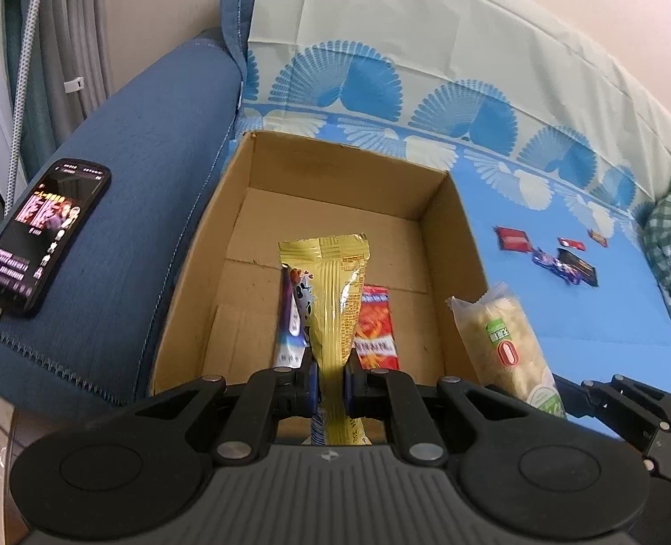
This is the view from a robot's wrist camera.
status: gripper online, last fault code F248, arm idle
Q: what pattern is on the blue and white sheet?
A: It has a row of fan or shell shapes in blue and white.
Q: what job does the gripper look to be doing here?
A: packing snacks into a box
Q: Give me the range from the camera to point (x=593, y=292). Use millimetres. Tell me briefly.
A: 531 millimetres or so.
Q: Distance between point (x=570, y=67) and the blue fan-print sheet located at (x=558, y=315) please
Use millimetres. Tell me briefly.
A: Roughly 584 millimetres.
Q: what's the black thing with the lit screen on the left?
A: a smartphone
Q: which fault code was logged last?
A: F248
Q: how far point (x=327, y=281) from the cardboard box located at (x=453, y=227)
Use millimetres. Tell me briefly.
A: Looks like 301 millimetres.
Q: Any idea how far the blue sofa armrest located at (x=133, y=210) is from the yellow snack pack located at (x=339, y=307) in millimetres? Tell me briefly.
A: About 243 millimetres, straight-line.
